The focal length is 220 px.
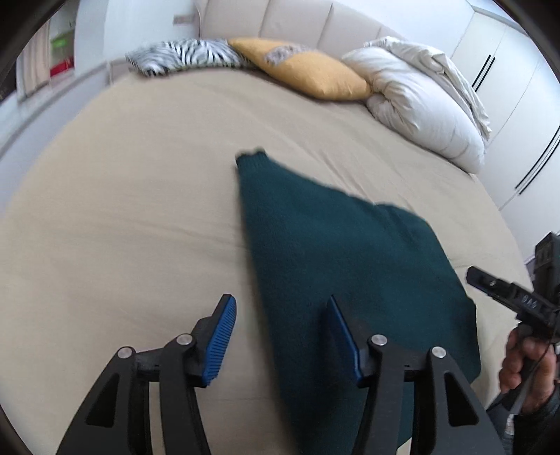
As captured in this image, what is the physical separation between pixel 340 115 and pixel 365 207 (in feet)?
1.104

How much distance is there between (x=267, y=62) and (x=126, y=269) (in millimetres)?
593

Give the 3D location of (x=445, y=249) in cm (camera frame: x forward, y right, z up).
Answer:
(25.5, 25.0, -1.3)

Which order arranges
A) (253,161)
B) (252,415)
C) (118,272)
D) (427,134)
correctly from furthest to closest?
1. (427,134)
2. (253,161)
3. (118,272)
4. (252,415)

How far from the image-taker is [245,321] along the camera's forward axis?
0.133 meters

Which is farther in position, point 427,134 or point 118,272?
point 427,134

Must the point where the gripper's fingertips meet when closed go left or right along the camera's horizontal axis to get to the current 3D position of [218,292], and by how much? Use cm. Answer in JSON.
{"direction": "left", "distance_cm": 4.2}

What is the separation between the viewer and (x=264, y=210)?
0.169m

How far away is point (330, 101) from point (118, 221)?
56.0 centimetres

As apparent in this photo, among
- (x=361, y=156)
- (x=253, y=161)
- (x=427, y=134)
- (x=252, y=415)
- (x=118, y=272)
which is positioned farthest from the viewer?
(x=427, y=134)

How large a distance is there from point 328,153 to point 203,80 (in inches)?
13.66

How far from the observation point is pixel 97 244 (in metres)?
0.124

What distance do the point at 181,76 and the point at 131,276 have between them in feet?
1.637

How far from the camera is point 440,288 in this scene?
6.60 inches

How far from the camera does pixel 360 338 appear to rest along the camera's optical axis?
3.00 inches

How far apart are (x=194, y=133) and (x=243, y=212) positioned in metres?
0.143

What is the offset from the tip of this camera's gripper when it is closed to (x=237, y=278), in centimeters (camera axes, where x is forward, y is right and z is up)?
(1.8, -3.1, 0.8)

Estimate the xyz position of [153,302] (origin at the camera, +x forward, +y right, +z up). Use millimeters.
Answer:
(120, -85, -41)

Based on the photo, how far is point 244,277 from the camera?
15.0 centimetres

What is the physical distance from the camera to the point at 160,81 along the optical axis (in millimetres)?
323

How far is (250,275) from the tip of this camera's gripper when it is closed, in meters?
0.032

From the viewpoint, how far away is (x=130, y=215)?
147 millimetres

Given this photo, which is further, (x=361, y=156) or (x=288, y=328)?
(x=361, y=156)

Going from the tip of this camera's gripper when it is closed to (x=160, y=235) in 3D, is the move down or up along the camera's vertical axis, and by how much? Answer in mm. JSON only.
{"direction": "up", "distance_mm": 39}

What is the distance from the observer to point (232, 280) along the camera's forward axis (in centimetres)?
14.6

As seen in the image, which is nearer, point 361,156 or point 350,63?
point 361,156

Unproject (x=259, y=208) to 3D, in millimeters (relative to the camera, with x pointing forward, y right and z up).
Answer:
(170, -18, 26)
